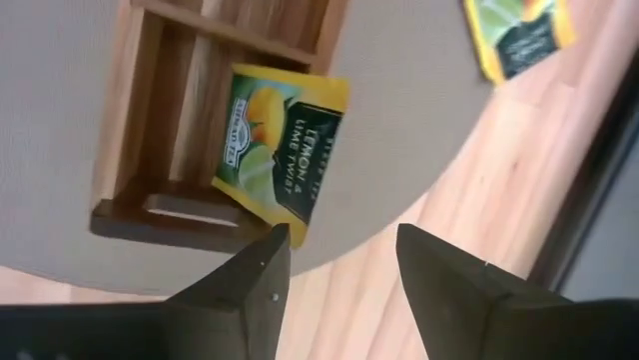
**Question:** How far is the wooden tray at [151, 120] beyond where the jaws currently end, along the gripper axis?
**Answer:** 2.5 inches.

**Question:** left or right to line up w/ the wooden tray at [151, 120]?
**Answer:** Left.

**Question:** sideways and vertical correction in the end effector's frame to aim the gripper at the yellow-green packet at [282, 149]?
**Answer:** Left by 1.0 inches / up by 0.8 inches.

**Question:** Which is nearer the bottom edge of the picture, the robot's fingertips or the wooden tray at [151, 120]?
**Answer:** The robot's fingertips.

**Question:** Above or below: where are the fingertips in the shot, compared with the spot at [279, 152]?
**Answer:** Below.

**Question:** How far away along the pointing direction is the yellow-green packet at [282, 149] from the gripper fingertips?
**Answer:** 1.3 inches.

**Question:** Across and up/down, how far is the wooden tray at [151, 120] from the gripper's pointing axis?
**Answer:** Left by 3.7 inches / up by 1.1 inches.

